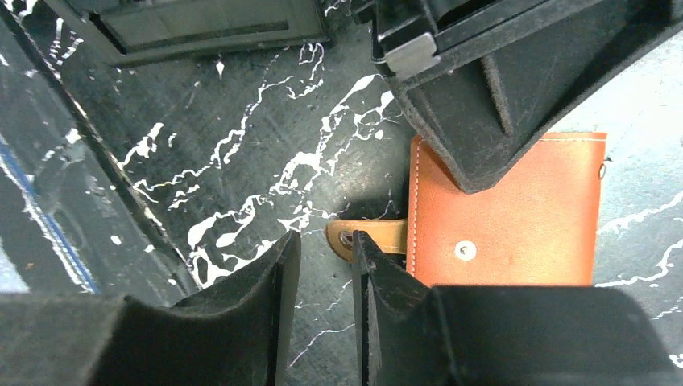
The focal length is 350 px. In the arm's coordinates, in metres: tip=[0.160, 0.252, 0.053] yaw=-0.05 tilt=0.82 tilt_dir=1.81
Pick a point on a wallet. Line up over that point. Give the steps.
Wallet: pixel (506, 235)
Spot straight below the gripper: (340, 227)
Offset right in the image ≈ 0.076 m
Offset up in the image ≈ 0.001 m
Image right, in the arm's axes = (cos(yaw), sin(yaw)) = (cos(-0.05), sin(-0.05)) = (0.999, -0.050)
Image up, in the arm's axes = (-sin(yaw), cos(yaw)) = (0.050, 0.999)
Move = offset right × image right + offset up × image up = 0.076 × (0.999, -0.050) + 0.001 × (0.050, 0.999) = (0.076, -0.003) m
New position = tip + move = (0.160, 0.252) + (0.076, -0.003) = (0.236, 0.249) m
Distance to move = √(0.076² + (-0.003)²) = 0.076 m
Lined up to begin with (within 0.02 m)? 0.076 ≥ 0.02, so no
